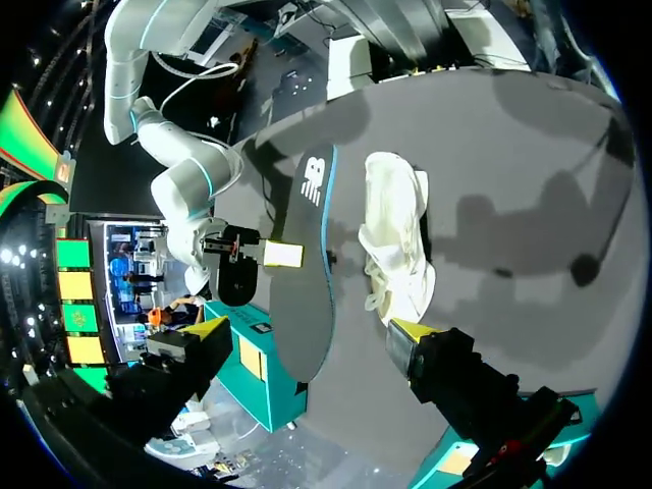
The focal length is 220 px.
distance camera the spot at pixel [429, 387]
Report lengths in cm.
6.0 cm
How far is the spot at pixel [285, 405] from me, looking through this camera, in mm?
449 mm
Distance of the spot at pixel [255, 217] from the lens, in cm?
67.0 cm
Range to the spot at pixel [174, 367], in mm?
57 mm
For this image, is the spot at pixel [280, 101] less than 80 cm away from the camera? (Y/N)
N
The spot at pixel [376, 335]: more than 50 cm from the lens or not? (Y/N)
N
